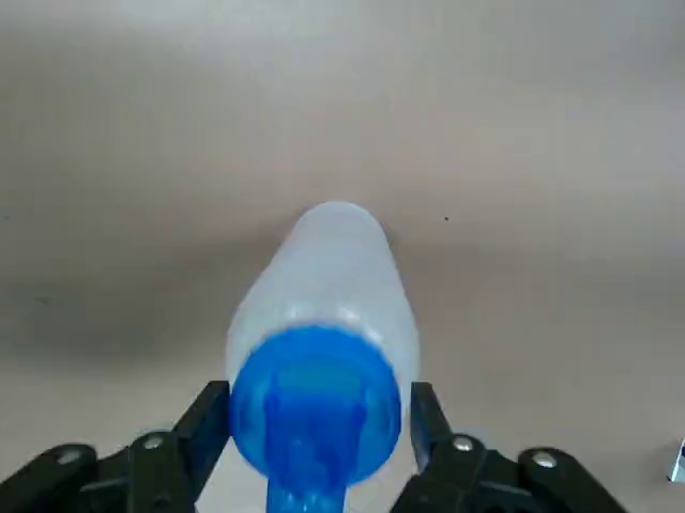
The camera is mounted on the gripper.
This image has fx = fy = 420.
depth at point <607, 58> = 32.6 cm
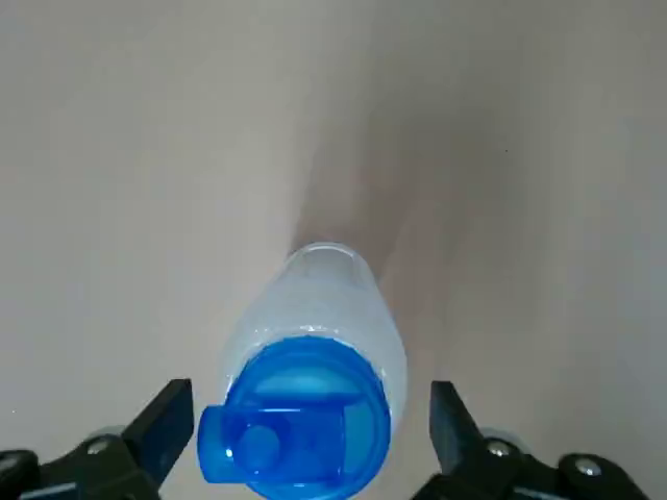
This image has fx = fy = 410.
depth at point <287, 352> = 15.0 cm
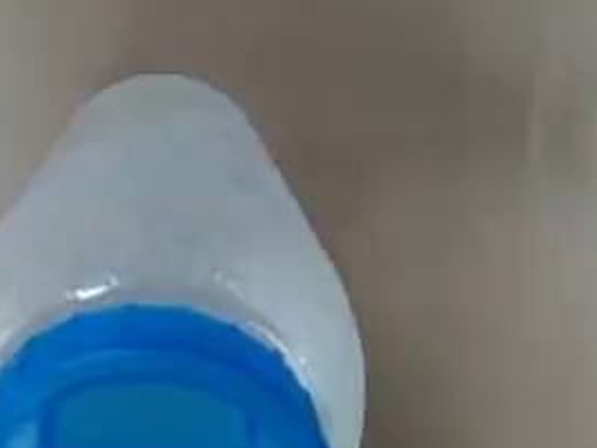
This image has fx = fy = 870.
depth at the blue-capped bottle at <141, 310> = 13.2 cm
